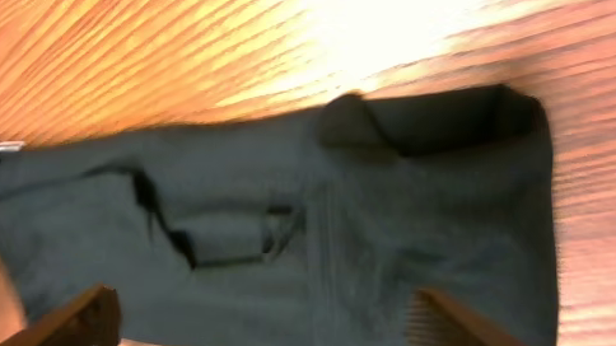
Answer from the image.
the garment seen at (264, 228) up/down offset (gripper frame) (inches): down by 3.5
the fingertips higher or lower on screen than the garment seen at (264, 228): lower
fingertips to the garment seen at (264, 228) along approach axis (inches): 6.3
